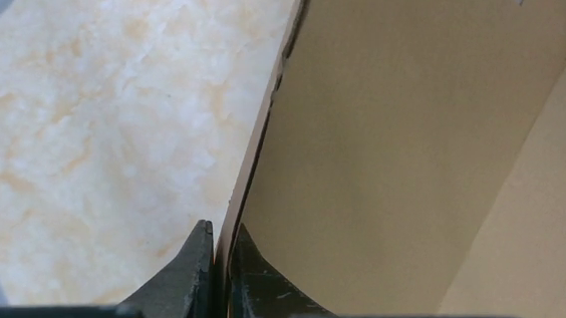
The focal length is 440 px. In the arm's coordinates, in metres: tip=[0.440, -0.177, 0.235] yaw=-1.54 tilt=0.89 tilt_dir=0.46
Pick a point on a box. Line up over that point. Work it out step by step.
Box: at (500, 166)
Spot straight below the gripper: (345, 181)
Offset right in the picture ≈ 0.104 m
Offset up in the picture ≈ 0.016 m
Picture right, in the arm's axes = (cos(yaw), sin(yaw)) = (cos(-1.54), sin(-1.54)) = (0.031, -1.000)
Picture up, in the arm's axes = (-sin(yaw), cos(yaw)) = (1.000, 0.031)
Move = offset right × picture right + offset up × picture up = 0.104 × (0.031, -1.000) + 0.016 × (1.000, 0.031) = (0.019, -0.104) m
Goal = tip + move = (0.440, -0.177) + (0.019, -0.104) = (0.459, -0.281) m
Distance to move = √(0.019² + (-0.104)²) = 0.106 m
Lined up to begin with (within 0.02 m)? 0.106 ≥ 0.02, so no
